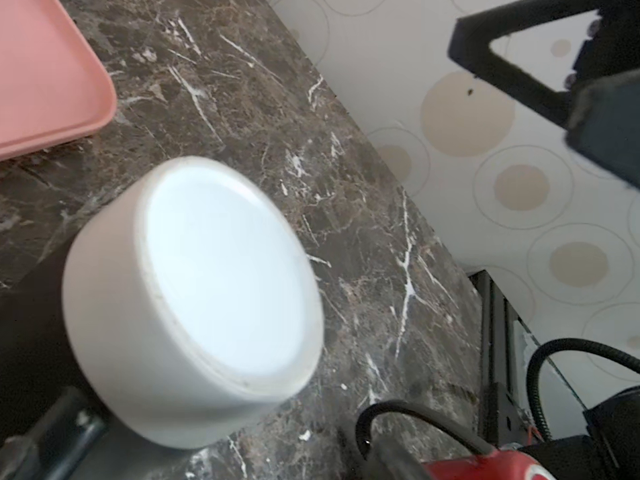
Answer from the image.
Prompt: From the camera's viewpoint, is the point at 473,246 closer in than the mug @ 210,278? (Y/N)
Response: N.

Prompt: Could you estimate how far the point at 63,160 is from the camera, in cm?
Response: It's about 20.9 cm away.

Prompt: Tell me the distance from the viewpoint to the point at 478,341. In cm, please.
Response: That's 55.5 cm.

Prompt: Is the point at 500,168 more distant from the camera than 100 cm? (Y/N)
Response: N.

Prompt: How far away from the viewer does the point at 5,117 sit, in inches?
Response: About 7.3 in from the camera.

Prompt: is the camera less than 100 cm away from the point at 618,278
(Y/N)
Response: Y.

